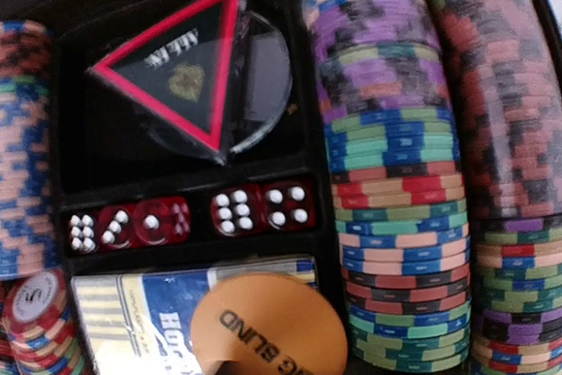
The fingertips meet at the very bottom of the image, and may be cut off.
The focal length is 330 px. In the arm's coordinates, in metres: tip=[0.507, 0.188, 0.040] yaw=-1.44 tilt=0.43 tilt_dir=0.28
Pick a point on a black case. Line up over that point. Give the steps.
Black case: pixel (91, 13)
Where the gripper would land: (290, 374)
Offset right in the picture ≈ -0.077 m
Offset up in the picture ≈ 0.131 m
Picture right, in the arm's axes = (cos(yaw), sin(yaw)) = (cos(-1.44), sin(-1.44)) = (0.130, -0.991)
Picture up, in the arm's axes = (-sin(yaw), cos(yaw)) = (0.991, 0.130)
Move = offset right · picture right + offset up · picture up = -0.077 · (0.130, -0.991) + 0.131 · (0.991, 0.130) = (0.120, 0.093) m
Target = tip + move = (0.507, 0.188) + (0.120, 0.093) = (0.627, 0.281) m
Length of the move = √(0.120² + 0.093²) = 0.152 m
Lined up before moving (within 0.02 m)? 0.152 ≥ 0.02, so no
